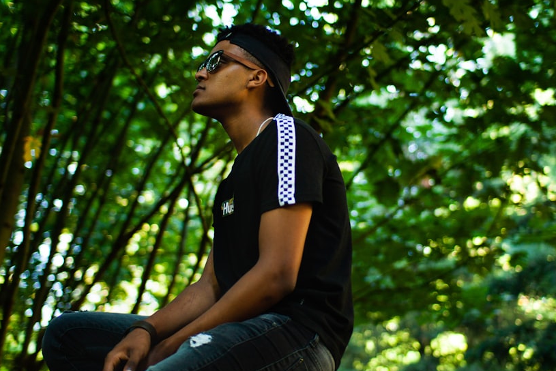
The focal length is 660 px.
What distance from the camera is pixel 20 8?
3.77m

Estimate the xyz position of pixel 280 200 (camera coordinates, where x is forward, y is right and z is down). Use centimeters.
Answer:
(197, 1, 5)

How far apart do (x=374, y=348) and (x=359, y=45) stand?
15.4m

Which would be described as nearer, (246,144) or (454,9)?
(246,144)

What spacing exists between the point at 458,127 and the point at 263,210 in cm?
335

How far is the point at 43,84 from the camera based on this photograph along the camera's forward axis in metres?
4.62

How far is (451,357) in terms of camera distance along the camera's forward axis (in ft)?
51.4

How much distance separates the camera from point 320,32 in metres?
3.89

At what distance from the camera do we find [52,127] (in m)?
3.47

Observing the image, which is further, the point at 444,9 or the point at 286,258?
the point at 444,9

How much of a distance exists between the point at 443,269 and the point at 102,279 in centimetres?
282

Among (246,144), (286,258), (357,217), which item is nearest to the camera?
(286,258)

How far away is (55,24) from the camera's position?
3994 millimetres

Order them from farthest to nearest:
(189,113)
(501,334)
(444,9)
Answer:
1. (501,334)
2. (189,113)
3. (444,9)

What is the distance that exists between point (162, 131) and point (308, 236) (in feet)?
10.1

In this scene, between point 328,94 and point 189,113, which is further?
point 189,113

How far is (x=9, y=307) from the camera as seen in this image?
3472mm

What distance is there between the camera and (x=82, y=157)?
13.2 ft

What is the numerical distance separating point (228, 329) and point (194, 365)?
0.16 metres

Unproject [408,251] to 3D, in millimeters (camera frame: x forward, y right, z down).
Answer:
(5424, 1083, 544)

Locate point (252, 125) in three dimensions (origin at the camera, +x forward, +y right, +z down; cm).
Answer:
(243, -9, -22)

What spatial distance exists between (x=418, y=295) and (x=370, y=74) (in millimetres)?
2257

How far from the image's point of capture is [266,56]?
99.5 inches
